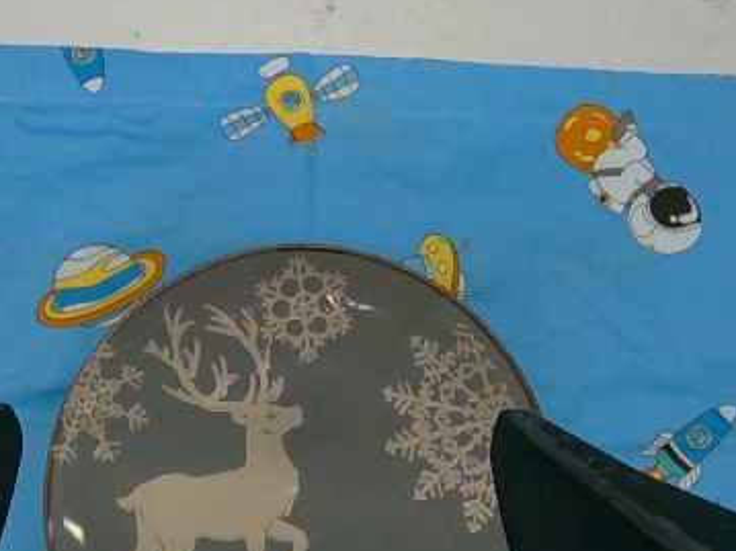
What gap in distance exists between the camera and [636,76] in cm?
41.6

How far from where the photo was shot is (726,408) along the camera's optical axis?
37.8 centimetres

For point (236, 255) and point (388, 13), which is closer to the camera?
point (236, 255)

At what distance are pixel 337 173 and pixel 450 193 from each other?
54mm

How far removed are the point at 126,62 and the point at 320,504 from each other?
22.6 centimetres

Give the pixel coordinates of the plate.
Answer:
(294, 484)

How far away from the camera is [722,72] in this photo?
0.423 meters

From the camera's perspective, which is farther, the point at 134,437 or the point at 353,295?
the point at 353,295

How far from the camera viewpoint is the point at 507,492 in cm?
14.2

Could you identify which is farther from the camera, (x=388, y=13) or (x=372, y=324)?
(x=388, y=13)

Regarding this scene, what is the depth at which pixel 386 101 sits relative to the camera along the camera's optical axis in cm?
39.4

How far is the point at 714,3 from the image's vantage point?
1.419 ft

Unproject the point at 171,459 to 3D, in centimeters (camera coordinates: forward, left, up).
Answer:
(33.1, 8.4, -7.8)

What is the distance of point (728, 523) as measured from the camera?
0.092m

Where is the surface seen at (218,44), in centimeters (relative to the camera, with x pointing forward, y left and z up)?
(39.1, 7.3, 11.2)

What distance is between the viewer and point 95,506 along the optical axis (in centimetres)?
31.8

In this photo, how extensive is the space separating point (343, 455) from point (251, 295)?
0.080m

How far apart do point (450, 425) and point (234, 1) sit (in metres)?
0.229
